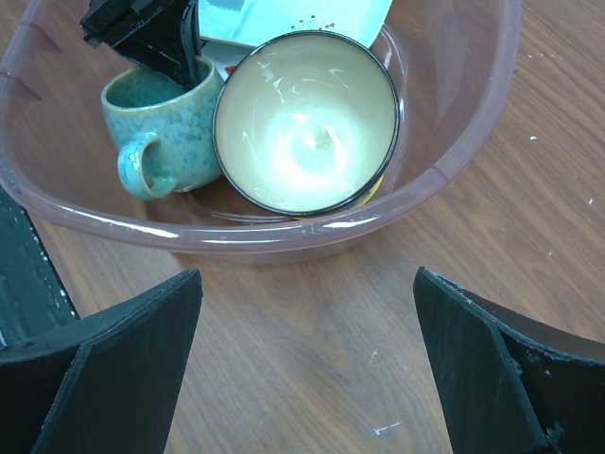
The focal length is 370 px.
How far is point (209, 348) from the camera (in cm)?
33.4
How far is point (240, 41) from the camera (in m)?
0.365
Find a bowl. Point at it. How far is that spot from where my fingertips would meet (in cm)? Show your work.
Where the fingertips would meet: pixel (306, 277), depth ≈ 14.9 cm
Bowl: pixel (307, 111), depth ≈ 29.8 cm
Forward = object depth - fingertip depth = 29.8 - 14.9 = 14.9 cm
Right of the fingertips ≈ -0.1 cm
Down from the fingertips ≈ -11.6 cm
Distance = √(forward² + right² + down²) = √(14.9² + (-0.1)² + (-11.6)²) = 18.9 cm
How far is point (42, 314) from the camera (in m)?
0.345
